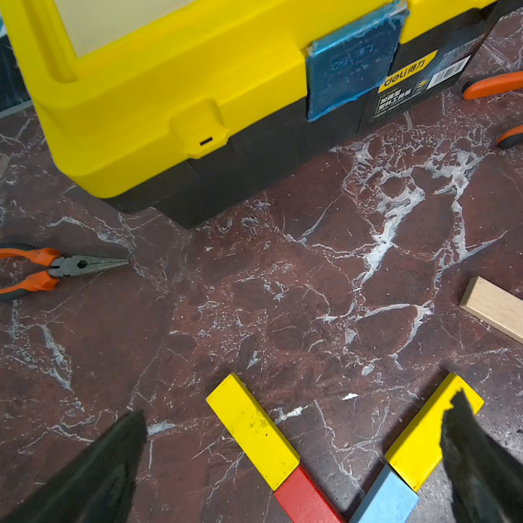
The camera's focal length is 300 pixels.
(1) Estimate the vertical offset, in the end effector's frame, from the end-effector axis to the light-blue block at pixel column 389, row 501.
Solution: Down by 190 mm
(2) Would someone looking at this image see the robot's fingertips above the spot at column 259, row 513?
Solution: Yep
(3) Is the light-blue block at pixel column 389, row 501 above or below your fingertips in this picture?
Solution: Below
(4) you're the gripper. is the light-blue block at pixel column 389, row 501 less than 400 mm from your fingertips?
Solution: Yep
